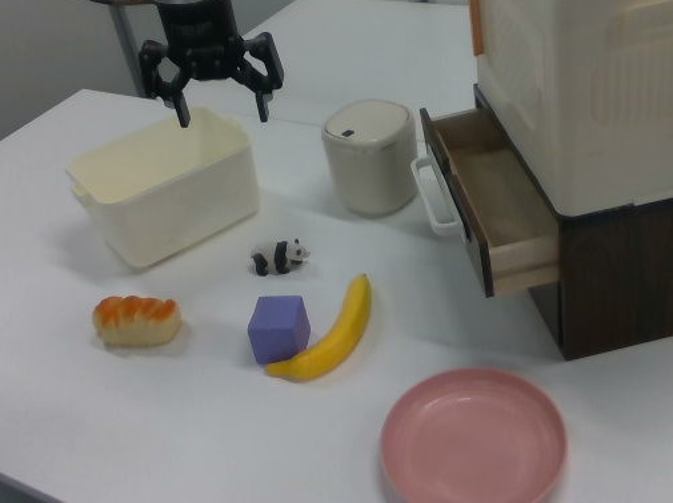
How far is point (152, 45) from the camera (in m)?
0.88
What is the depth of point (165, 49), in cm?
87.7
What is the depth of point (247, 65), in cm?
90.1
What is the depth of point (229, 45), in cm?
86.6
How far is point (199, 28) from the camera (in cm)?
82.4
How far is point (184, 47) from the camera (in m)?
0.84
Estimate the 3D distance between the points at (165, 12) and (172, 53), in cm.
6.2
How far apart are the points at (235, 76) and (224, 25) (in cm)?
6.4
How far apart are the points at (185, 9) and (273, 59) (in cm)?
11.3
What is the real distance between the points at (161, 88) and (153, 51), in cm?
4.7
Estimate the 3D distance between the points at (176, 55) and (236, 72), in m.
0.07
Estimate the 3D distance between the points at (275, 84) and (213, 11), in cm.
11.0
